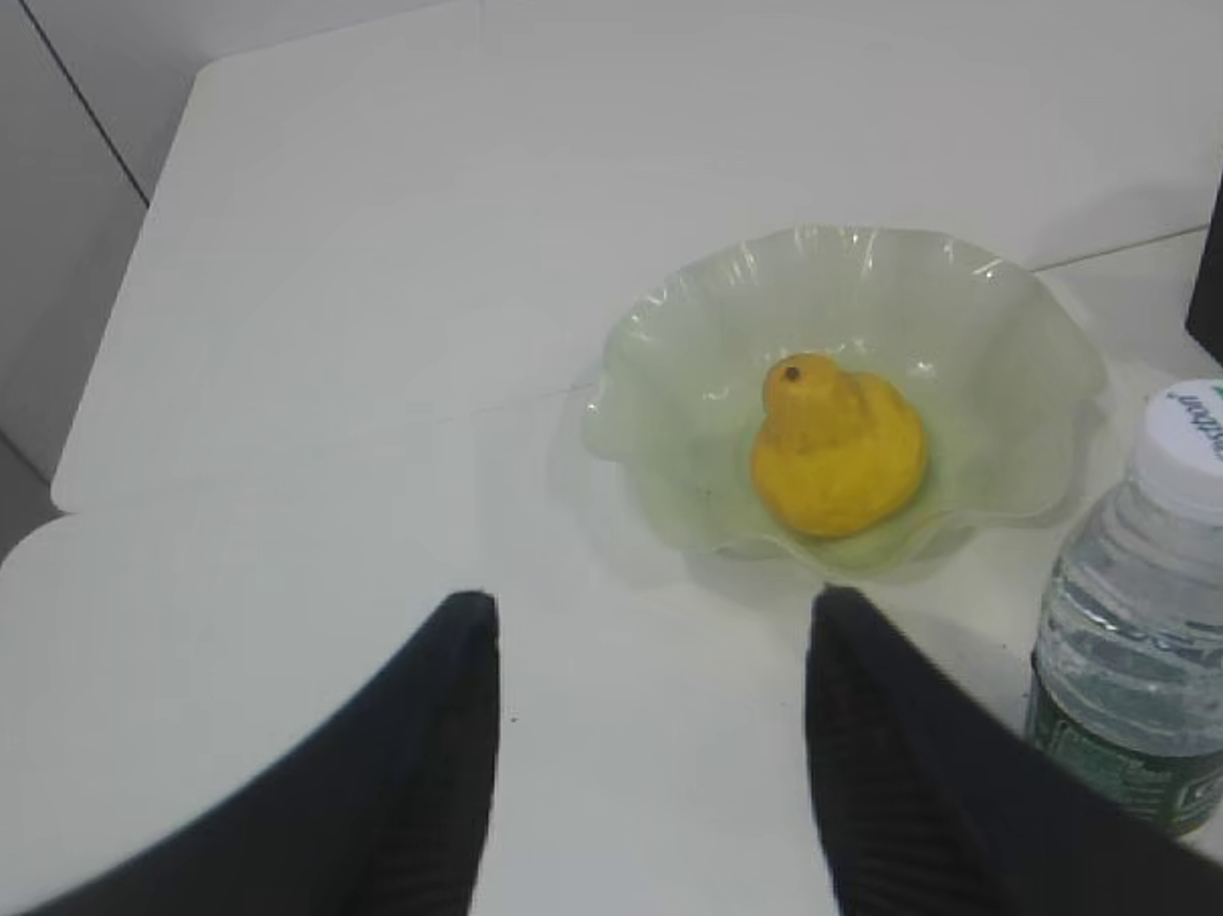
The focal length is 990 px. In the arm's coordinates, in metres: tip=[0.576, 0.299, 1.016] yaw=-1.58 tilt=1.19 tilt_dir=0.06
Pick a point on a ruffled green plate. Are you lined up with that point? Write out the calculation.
Ruffled green plate: pixel (652, 382)
Where the gripper would land if lowered vertically: below the image
Offset right in the image: about -0.028 m
Offset up in the image: about 0.296 m
Image right, in the arm's axes = (cos(yaw), sin(yaw)) = (cos(-1.58), sin(-1.58)) = (-0.009, -1.000)
Image up, in the arm's axes = (-sin(yaw), cos(yaw)) = (1.000, -0.009)
Move = offset right * image right + offset up * image up = -0.028 * (-0.009, -1.000) + 0.296 * (1.000, -0.009) = (0.296, 0.025) m
Goal = tip + move = (0.576, 0.299) + (0.296, 0.025) = (0.872, 0.324) m
Distance to move = sqrt(0.296^2 + 0.025^2) = 0.297 m
Lined up (within 0.02 m)? 0.297 >= 0.02, so no
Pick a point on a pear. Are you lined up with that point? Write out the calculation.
Pear: pixel (834, 446)
Where the gripper would land if lowered vertically: below the image
Offset right in the image: about 0.049 m
Offset up in the image: about 0.213 m
Image right, in the arm's axes = (cos(yaw), sin(yaw)) = (cos(-1.58), sin(-1.58)) = (-0.009, -1.000)
Image up, in the arm's axes = (-sin(yaw), cos(yaw)) = (1.000, -0.009)
Move = offset right * image right + offset up * image up = 0.049 * (-0.009, -1.000) + 0.213 * (1.000, -0.009) = (0.213, -0.051) m
Goal = tip + move = (0.576, 0.299) + (0.213, -0.051) = (0.789, 0.248) m
Distance to move = sqrt(0.213^2 + (-0.051)^2) = 0.219 m
Lined up (within 0.02 m)? 0.219 >= 0.02, so no
